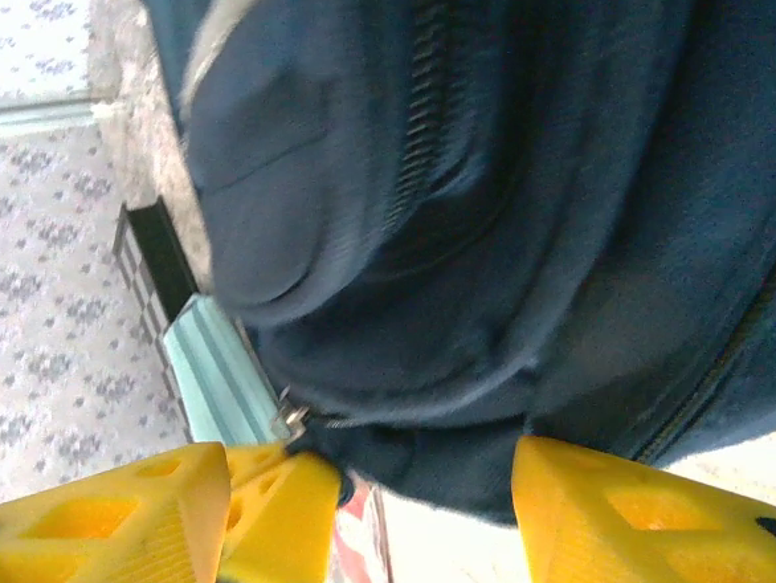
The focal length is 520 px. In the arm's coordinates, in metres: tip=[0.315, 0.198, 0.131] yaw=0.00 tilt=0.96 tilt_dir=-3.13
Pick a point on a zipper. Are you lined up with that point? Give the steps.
Zipper: pixel (698, 400)
Spot straight below the gripper: (470, 410)
Error right in the picture ≈ 0.035 m
Error up in the picture ≈ 0.022 m
Picture right, in the arm's axes = (cos(yaw), sin(yaw)) = (cos(0.00), sin(0.00)) = (1.000, 0.000)
Picture up, in the arm's axes = (-sin(yaw), cos(yaw)) = (0.000, 1.000)
Move = error right × picture right + error up × picture up = 0.035 × (1.000, 0.000) + 0.022 × (0.000, 1.000) = (0.035, 0.022) m
Goal = tip + move = (0.315, 0.198) + (0.035, 0.022) = (0.350, 0.220) m
Length of the move = √(0.035² + 0.022²) = 0.041 m
Lined up (within 0.02 m)? 0.041 ≥ 0.02, so no
